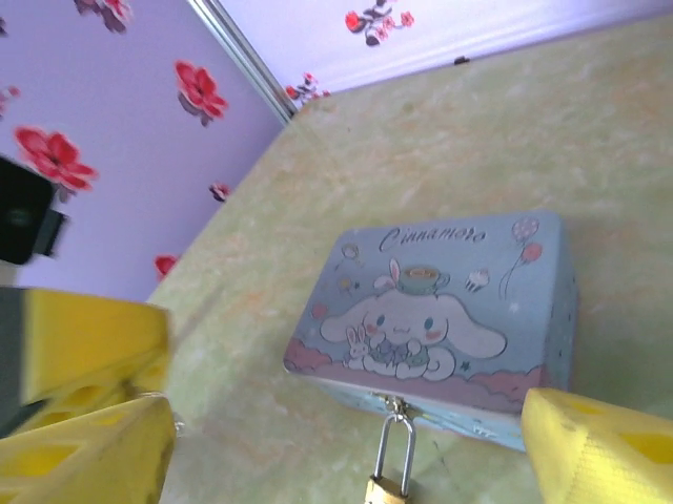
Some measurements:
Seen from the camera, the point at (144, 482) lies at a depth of eight centimetres.
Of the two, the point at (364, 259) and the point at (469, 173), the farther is the point at (469, 173).
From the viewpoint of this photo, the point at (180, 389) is forty-six centimetres away.
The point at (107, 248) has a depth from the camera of sixty-eight centimetres.
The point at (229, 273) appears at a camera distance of fifty-seven centimetres.
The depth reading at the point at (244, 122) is eighty-three centimetres.
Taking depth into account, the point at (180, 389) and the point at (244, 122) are fifty-six centimetres apart.
